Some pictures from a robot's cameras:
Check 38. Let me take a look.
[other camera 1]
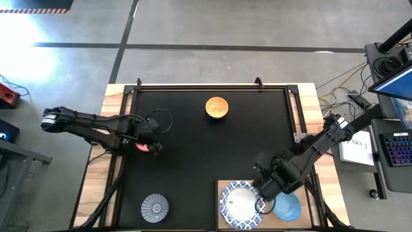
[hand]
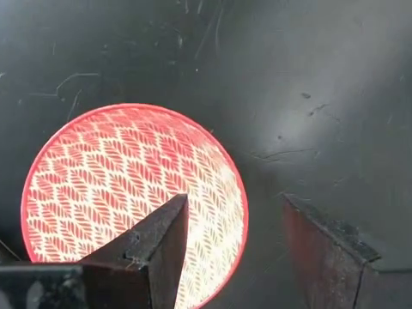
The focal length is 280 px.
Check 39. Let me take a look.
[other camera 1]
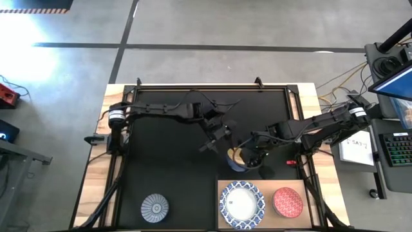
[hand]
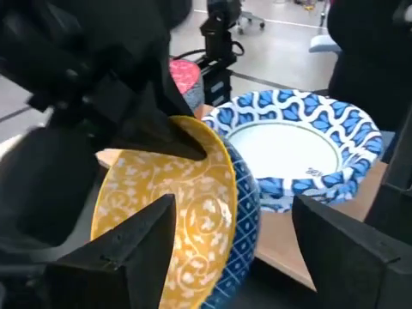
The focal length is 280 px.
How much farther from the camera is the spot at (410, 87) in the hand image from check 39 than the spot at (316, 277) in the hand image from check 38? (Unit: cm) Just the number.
47.5
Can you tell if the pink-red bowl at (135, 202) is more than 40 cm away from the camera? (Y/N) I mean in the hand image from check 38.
N
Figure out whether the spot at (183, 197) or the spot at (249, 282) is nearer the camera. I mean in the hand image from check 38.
spot at (183, 197)
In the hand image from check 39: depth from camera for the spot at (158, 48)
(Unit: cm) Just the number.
14.5
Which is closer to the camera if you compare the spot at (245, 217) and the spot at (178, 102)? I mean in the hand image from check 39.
spot at (245, 217)
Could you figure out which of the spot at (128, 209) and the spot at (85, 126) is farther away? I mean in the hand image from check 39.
spot at (128, 209)
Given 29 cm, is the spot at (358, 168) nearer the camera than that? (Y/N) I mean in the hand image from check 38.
Y
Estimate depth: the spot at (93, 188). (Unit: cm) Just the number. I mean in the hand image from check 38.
17.7
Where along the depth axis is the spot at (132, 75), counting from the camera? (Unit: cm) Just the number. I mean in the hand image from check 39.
14.8
